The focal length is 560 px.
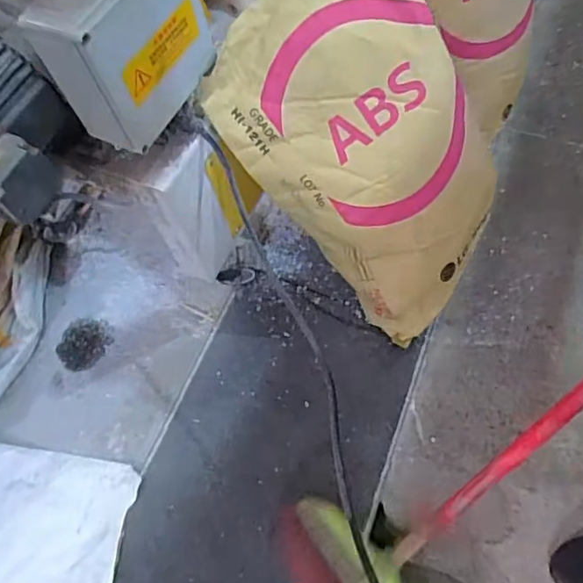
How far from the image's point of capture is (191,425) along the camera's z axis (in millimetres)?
1097

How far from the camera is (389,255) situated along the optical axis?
1.001m

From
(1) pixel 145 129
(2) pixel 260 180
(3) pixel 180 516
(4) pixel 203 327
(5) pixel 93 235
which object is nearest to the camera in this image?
(1) pixel 145 129

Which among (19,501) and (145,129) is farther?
(19,501)

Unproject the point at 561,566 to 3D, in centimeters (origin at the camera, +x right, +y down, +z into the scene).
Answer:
(42.7, 43.1, 95.5)

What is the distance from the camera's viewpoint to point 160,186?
81.1 centimetres

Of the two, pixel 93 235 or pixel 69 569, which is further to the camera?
pixel 93 235

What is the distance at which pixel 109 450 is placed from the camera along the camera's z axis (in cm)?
110.3

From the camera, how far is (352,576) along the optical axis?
0.915 m

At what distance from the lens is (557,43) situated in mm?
1413

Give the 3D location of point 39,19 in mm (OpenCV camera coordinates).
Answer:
(-274, -295, 567)

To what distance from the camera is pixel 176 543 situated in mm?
1028

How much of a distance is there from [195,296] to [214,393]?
8.63 inches

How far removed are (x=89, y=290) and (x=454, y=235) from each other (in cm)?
80.0

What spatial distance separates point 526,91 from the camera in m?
1.358

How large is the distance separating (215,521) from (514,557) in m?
0.511

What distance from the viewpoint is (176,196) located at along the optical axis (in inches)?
33.67

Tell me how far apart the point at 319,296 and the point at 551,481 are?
535mm

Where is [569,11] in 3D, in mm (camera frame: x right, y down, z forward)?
(737, -748, 1440)

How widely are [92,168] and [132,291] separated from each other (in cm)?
45.7

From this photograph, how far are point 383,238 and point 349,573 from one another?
0.537 metres

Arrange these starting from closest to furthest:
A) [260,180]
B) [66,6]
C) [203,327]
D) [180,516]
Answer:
[66,6]
[260,180]
[180,516]
[203,327]

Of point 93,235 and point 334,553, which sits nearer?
point 334,553
